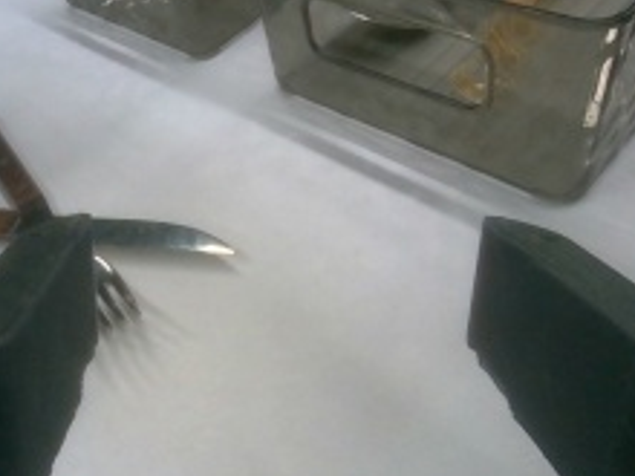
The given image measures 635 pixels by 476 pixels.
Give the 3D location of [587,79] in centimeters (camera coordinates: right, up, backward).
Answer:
(8.0, 4.8, -20.0)

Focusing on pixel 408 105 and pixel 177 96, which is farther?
pixel 177 96

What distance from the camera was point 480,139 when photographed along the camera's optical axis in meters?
0.242

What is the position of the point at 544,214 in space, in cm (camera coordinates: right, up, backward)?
(8.1, 0.9, -24.1)

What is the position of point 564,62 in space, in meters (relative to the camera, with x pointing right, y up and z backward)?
(0.073, 0.053, -0.197)

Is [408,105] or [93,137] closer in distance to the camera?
[408,105]

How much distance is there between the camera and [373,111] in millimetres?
272

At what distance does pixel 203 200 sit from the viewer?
26.9 cm

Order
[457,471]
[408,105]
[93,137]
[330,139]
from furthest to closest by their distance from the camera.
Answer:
[93,137]
[330,139]
[408,105]
[457,471]

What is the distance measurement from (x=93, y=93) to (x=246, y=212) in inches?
5.45

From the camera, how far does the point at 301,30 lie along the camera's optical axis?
10.53 inches

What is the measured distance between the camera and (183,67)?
0.338 meters

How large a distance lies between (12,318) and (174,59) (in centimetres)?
30.4

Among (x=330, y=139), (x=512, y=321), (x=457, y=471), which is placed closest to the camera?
(x=512, y=321)

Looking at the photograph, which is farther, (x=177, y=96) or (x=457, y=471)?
(x=177, y=96)

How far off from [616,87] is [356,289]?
105 mm

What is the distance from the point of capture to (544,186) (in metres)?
0.239

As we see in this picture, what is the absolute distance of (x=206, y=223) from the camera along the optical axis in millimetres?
259

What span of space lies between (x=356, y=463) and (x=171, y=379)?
0.068 metres

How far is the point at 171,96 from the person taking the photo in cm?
32.2

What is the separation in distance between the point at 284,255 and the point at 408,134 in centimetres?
7.5

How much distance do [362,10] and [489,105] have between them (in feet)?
0.190

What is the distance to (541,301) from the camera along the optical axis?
0.088 m
